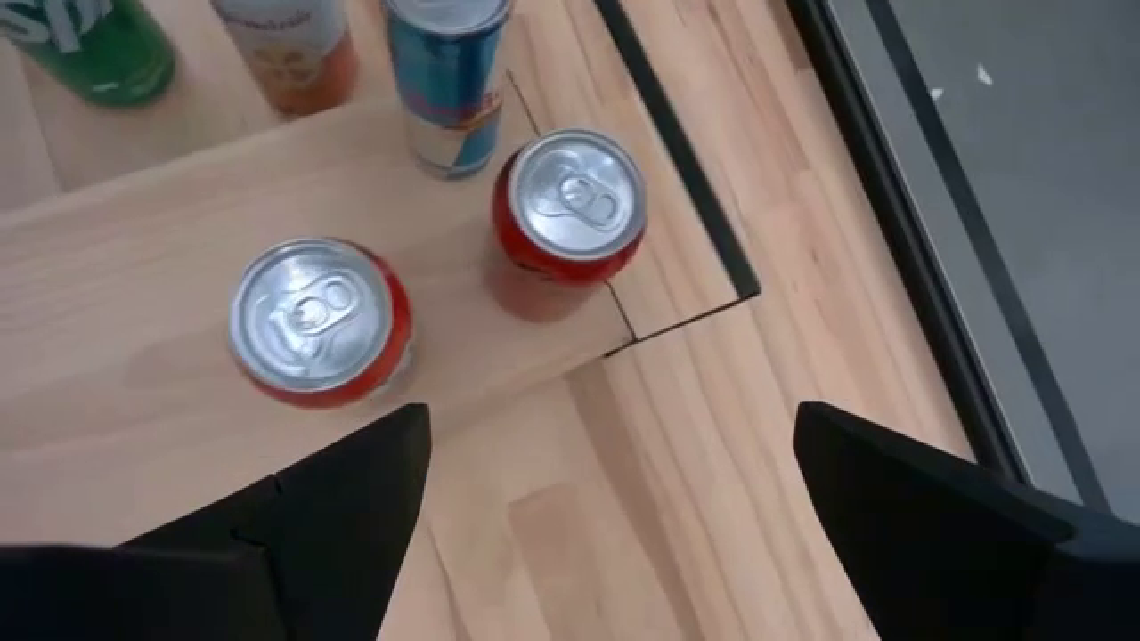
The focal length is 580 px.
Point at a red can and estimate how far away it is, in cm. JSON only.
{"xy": [567, 202], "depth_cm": 22.5}
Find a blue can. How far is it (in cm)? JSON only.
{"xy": [446, 32], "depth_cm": 21.7}
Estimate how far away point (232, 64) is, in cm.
37.4
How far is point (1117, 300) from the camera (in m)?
1.551
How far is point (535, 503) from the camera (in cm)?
36.7
